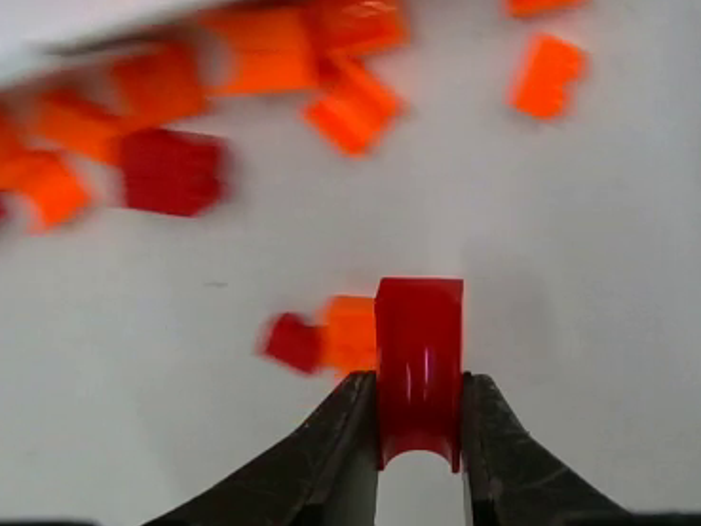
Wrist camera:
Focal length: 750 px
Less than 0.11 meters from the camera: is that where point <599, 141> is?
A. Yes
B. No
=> B.
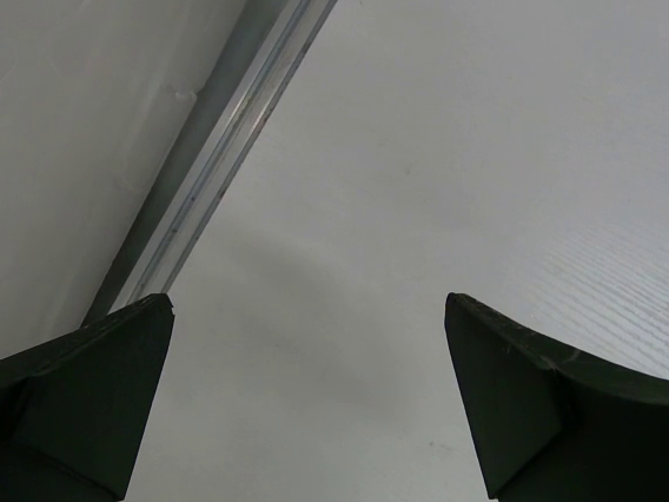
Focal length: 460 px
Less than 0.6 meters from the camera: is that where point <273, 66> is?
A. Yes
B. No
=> A.
